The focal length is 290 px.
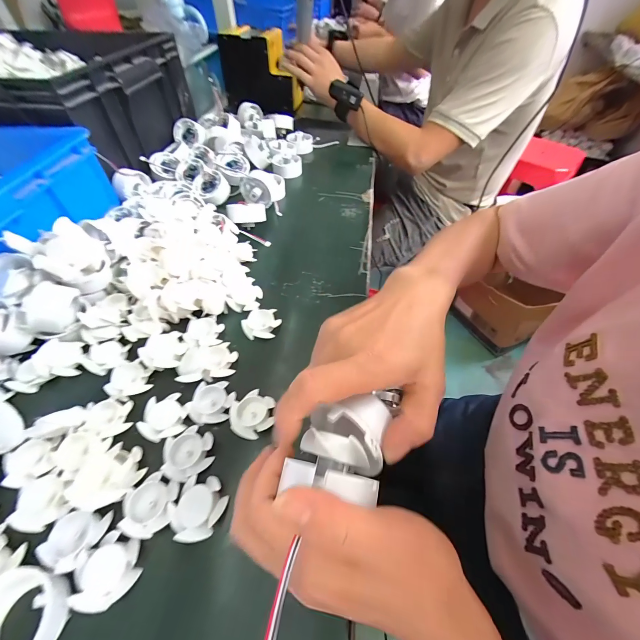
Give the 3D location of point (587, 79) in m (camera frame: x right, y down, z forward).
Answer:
(1.560, -1.401, 1.674)

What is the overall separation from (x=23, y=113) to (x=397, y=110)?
1266mm

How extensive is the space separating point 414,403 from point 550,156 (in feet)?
5.277

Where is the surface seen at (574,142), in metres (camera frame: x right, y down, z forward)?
(1.613, -1.124, 1.818)

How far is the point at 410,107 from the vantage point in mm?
1221

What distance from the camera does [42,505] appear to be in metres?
0.222

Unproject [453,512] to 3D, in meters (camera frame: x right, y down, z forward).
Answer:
(0.167, 0.240, 0.359)

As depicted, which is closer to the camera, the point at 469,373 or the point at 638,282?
the point at 638,282

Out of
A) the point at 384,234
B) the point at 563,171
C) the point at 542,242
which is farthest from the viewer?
the point at 563,171

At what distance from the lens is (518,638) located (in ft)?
0.894

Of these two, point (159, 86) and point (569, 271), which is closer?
point (569, 271)

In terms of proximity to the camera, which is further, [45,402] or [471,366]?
[471,366]

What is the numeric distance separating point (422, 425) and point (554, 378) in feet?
0.458

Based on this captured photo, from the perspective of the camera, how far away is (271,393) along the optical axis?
282 mm

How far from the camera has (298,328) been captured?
0.329 m

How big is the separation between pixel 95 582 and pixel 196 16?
156.1 cm

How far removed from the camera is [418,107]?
124.5cm

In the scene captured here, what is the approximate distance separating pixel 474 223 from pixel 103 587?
0.425 m

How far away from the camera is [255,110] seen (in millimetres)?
654

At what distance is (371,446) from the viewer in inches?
6.27

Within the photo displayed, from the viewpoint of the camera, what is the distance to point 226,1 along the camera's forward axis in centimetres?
69.7

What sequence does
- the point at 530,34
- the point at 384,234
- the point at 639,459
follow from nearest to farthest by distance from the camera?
the point at 639,459 < the point at 530,34 < the point at 384,234

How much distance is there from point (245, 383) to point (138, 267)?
196mm
